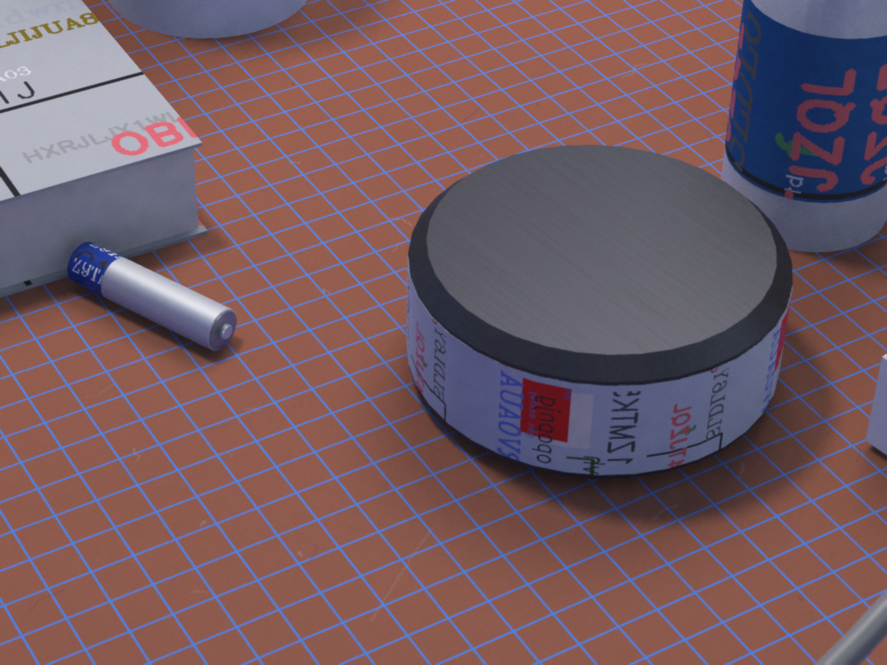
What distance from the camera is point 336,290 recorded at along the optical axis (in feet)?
1.653

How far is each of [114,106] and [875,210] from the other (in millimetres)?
189

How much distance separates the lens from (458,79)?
0.578 metres

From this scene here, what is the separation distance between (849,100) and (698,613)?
13.7cm

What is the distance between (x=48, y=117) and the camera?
1.674 feet

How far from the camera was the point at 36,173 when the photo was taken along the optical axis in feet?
1.614

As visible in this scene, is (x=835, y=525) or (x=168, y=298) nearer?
(x=835, y=525)

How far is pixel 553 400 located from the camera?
43.7 centimetres

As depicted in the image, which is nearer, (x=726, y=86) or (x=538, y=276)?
(x=538, y=276)

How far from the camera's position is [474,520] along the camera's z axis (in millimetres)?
444

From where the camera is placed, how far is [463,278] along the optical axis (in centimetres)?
45.1

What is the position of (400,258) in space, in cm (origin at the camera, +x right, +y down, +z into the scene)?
(-1.0, -1.8, 51.4)

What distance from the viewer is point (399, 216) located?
528 millimetres

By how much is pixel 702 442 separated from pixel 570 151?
0.266 feet

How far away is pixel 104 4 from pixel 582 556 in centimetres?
25.4

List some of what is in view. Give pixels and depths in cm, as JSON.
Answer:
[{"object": "can", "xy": [596, 310], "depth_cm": 44.3}]

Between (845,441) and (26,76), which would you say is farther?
(26,76)

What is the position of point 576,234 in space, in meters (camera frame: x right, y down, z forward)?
(0.029, -0.022, 0.464)
